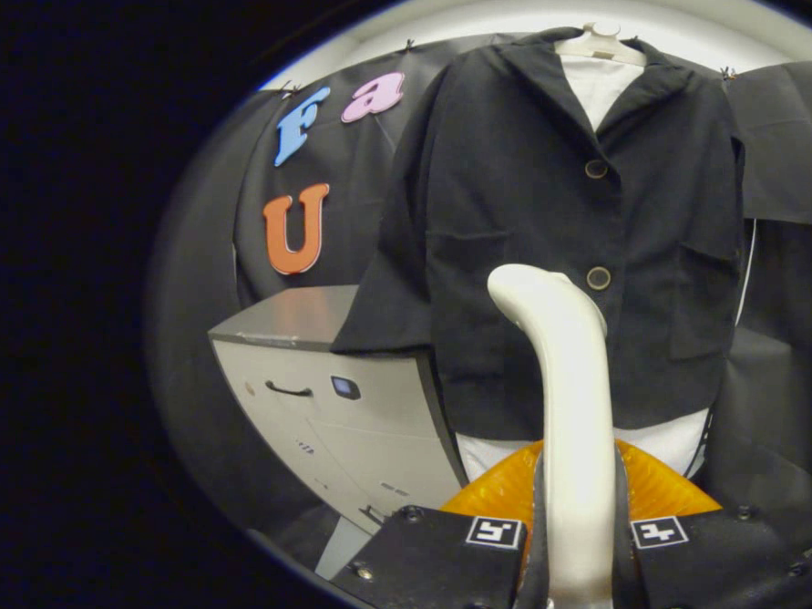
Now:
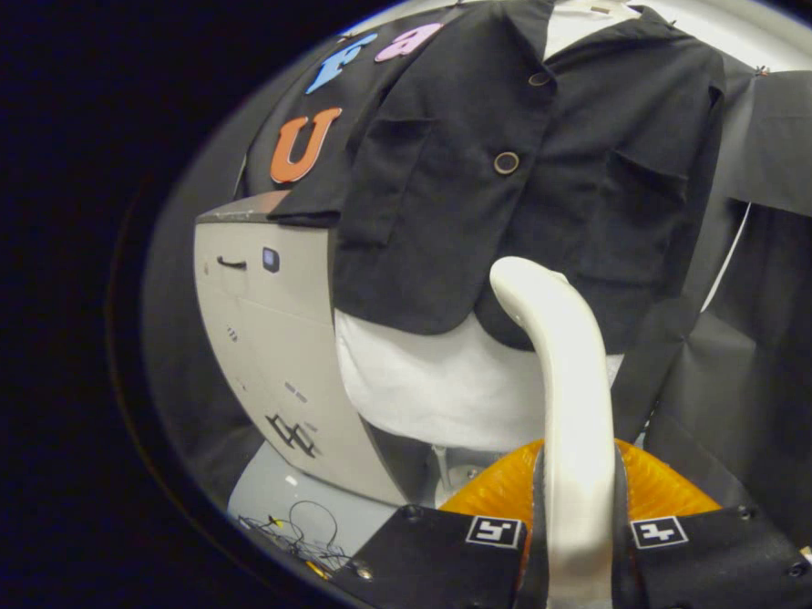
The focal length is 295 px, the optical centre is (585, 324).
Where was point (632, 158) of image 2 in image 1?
[698, 248]
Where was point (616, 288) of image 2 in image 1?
[698, 361]
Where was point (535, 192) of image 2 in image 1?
[628, 300]
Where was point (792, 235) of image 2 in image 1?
[800, 242]
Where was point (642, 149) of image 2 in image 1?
[701, 233]
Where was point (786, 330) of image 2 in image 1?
out of view
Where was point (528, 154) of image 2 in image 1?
[617, 267]
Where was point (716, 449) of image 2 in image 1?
[777, 445]
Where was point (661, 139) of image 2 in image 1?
[712, 218]
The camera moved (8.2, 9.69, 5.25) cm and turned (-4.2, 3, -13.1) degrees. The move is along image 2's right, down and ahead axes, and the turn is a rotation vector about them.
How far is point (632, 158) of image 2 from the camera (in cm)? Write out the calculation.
Match in image 1: (698, 248)
Lens distortion: too large to triangulate
Depth by eye: about 24.3 cm
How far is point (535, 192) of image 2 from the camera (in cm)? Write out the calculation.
Match in image 1: (628, 300)
Lens distortion: too large to triangulate
Depth by eye: about 24.0 cm
